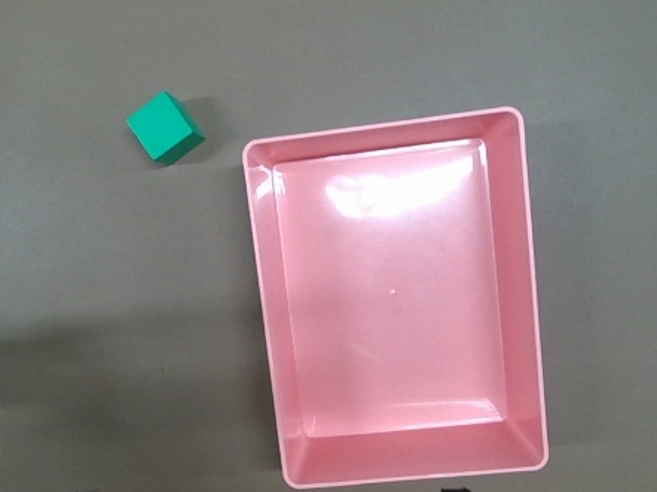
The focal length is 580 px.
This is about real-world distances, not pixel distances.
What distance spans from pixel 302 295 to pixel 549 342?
0.263 meters

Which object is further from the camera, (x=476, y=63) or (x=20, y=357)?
(x=20, y=357)

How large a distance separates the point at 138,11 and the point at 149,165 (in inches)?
6.24

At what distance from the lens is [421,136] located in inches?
22.11

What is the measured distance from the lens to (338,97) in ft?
1.971

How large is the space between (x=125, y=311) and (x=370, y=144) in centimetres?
31.9

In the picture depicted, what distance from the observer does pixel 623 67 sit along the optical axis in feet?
1.919

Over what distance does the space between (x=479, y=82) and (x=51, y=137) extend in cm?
45.3

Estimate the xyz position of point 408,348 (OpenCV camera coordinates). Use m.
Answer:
(0.084, 0.110, 0.610)

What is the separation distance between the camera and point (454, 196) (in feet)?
1.966

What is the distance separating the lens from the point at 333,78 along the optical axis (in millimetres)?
600

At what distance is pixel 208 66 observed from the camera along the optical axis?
60.6 centimetres

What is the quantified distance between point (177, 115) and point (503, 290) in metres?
0.365

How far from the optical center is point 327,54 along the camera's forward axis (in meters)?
0.599

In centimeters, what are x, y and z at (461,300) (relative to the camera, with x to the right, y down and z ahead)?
(13.9, 5.8, 60.4)

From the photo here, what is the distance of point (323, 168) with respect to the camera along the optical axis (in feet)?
1.986

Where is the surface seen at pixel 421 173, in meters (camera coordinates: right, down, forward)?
(0.095, -0.074, 0.600)

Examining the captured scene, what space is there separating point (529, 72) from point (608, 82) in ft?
0.254

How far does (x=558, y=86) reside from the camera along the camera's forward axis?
0.589 m
